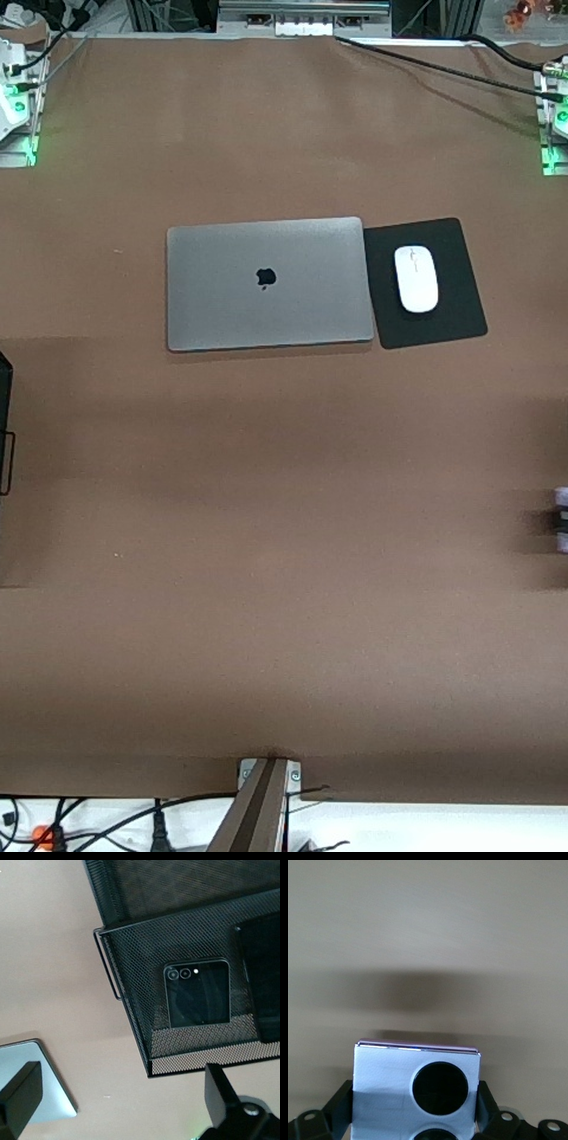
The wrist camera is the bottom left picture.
> Sideways, where's the small squarish black flip phone at (198, 993) compared to the fingertips?
Right 0.073 m
> would 0.33 m of forward travel leave the gripper short of the small squarish black flip phone at (198, 993)
True or false?
False
> How far up or down in the gripper frame must the TCP shift to be aligned with the small squarish black flip phone at (198, 993)?
Up 0.015 m
